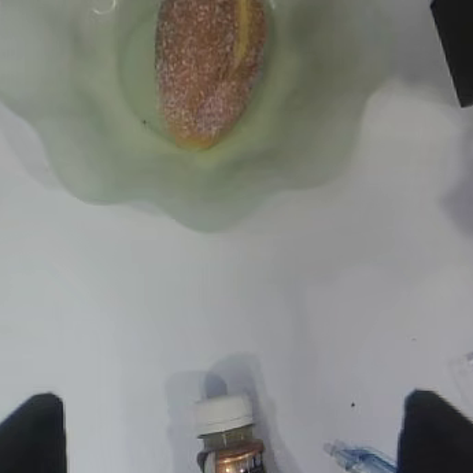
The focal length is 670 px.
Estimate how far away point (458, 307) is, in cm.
41.4
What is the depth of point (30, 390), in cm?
39.6
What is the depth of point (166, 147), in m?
0.41
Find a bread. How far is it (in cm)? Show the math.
Pixel: (211, 30)
Endpoints: (156, 52), (262, 52)
Span in the image = 262 − 156 = 106 px
Actual span ≈ 5.8 cm
Depth = focal length × actual span ÷ span in the image = 670 × 5.8 ÷ 106 = 36.7 cm
